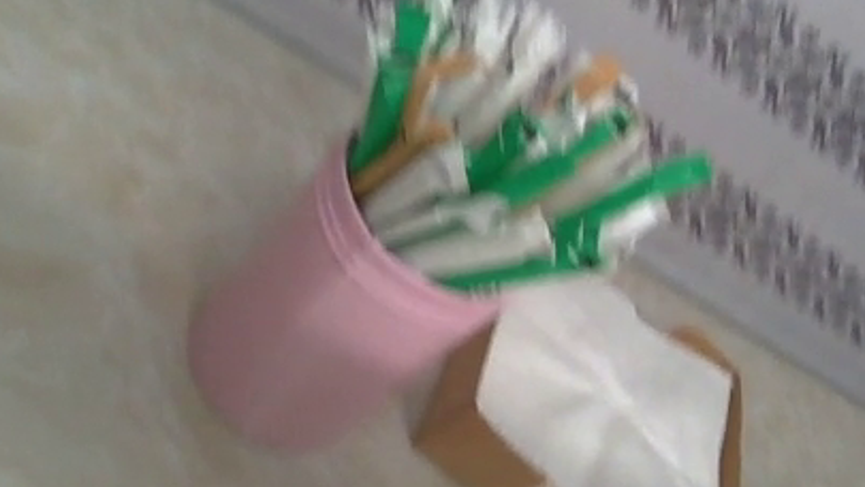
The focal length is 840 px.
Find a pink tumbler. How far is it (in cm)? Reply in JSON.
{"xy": [319, 327], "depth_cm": 36.2}
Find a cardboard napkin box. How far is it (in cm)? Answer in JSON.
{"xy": [451, 434], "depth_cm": 46.9}
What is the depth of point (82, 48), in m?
0.50
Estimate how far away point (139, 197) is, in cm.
46.8
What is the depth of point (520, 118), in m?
0.30
